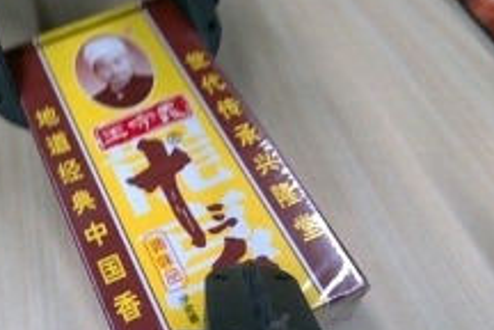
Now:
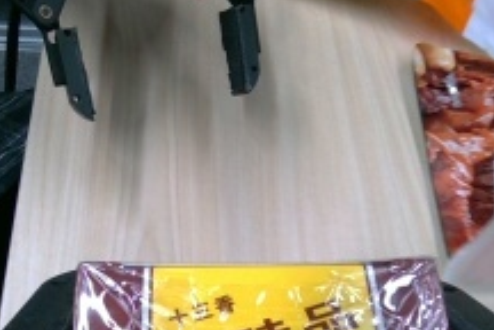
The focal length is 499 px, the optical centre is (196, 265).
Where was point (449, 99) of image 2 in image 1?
out of view
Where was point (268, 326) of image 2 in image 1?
moved
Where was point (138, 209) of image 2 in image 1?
hidden
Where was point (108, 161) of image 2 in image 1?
hidden
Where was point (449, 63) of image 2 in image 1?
out of view
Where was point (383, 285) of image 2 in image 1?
moved
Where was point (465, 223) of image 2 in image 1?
out of view
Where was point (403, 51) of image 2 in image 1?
out of view
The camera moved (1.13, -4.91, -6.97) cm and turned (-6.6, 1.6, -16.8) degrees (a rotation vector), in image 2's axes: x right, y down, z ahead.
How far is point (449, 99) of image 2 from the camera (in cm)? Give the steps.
In image 1: out of view, so can't triangulate
Estimated depth ≈ 29.6 cm
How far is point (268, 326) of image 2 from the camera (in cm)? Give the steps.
In image 1: it moved, so can't triangulate
Estimated depth ≈ 6.5 cm
